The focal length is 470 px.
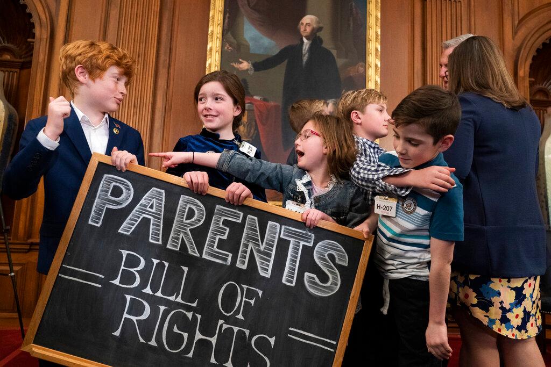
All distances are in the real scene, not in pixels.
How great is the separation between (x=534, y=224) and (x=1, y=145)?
4.16 metres

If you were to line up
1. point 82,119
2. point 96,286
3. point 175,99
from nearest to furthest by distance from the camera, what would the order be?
point 96,286, point 82,119, point 175,99

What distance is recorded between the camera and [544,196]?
3.86 metres

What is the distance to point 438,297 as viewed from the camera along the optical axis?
1.63m

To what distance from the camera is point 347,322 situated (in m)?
1.81

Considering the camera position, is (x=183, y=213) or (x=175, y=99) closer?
(x=183, y=213)

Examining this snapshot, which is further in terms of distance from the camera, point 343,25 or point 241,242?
point 343,25

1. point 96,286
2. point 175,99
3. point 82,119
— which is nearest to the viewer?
point 96,286

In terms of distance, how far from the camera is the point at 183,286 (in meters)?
1.78

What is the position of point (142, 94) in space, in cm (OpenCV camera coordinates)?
(-132, -88, 464)

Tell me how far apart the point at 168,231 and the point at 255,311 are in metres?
0.46

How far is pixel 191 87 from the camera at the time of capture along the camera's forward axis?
15.6ft

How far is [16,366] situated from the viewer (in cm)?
296

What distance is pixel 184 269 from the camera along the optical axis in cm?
180

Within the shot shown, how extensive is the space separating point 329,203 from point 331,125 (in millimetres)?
369

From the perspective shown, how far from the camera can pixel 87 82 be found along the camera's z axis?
82.8 inches

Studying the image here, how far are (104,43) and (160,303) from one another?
4.28 feet

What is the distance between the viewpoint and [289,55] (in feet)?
15.6

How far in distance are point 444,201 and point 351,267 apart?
17.5 inches

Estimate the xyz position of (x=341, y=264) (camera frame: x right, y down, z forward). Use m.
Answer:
(0.26, 0.32, 1.85)

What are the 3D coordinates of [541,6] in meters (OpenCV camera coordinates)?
(2.87, -1.91, 5.02)

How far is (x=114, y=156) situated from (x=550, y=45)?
5.19 meters

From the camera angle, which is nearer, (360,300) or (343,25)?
(360,300)
